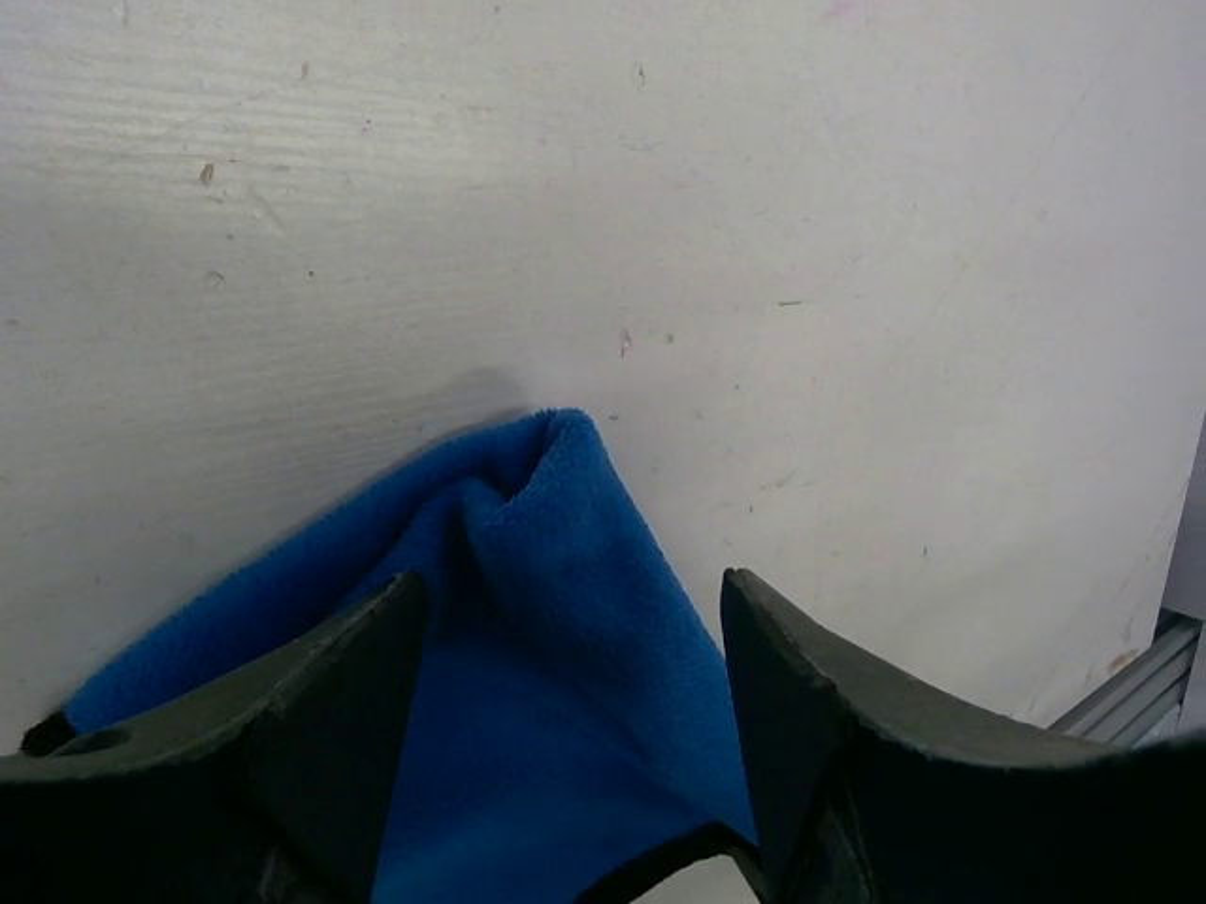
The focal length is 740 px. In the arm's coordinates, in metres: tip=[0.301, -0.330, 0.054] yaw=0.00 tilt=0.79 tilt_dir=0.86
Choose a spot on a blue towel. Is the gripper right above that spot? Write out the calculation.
Blue towel: pixel (571, 735)
Where the gripper would land: (545, 559)
Offset right in the picture ≈ 0.013 m
Offset up in the picture ≈ -0.057 m
Picture right, in the arm's axes = (cos(yaw), sin(yaw)) = (cos(0.00), sin(0.00)) = (1.000, 0.000)
Picture up, in the arm's axes = (-sin(yaw), cos(yaw)) = (0.000, 1.000)
Move = offset right · picture right + offset up · picture up = 0.013 · (1.000, 0.000) + (-0.057) · (0.000, 1.000) = (0.013, -0.057) m
New position = tip + move = (0.301, -0.330) + (0.013, -0.057) = (0.314, -0.387) m
Distance to move = √(0.013² + (-0.057)²) = 0.058 m
Lined up (within 0.02 m)? 0.058 ≥ 0.02, so no
